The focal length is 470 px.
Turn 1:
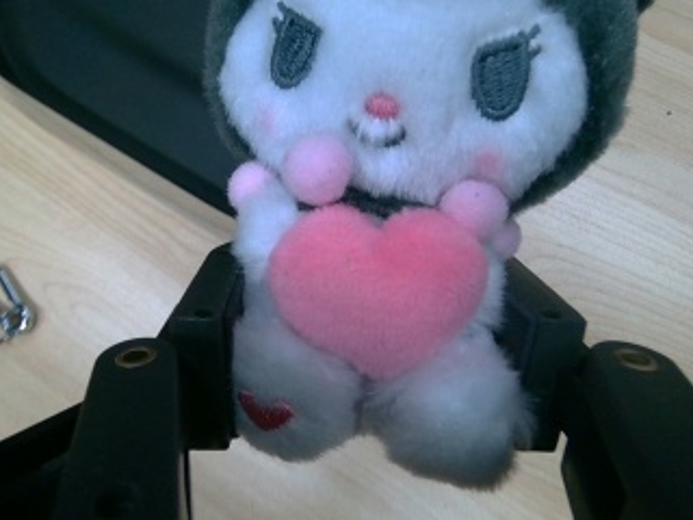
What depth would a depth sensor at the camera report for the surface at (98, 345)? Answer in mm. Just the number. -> 257
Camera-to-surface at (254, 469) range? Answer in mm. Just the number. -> 246
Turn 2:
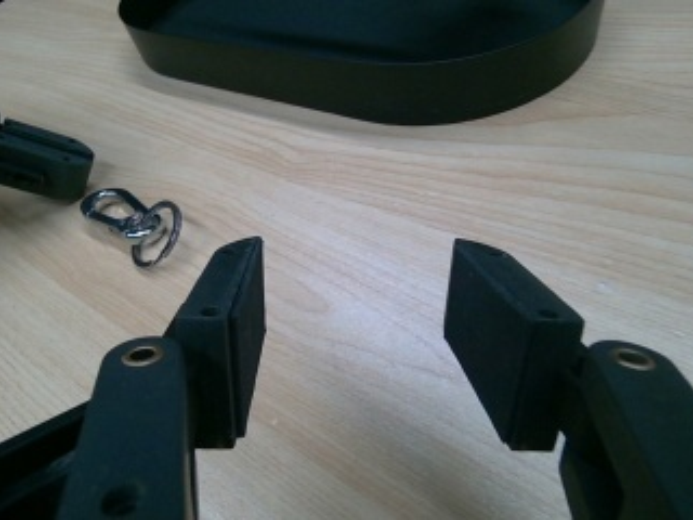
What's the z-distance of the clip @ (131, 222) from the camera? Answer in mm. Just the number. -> 203
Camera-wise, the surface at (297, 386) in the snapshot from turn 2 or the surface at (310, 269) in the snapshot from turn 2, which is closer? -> surface at (297, 386) in the snapshot from turn 2
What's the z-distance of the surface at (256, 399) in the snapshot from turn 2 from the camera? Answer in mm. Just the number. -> 144
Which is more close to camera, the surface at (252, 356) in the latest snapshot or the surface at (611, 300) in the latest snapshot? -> surface at (252, 356) in the latest snapshot
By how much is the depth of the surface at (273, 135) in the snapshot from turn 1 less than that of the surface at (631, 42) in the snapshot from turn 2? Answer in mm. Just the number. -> 161
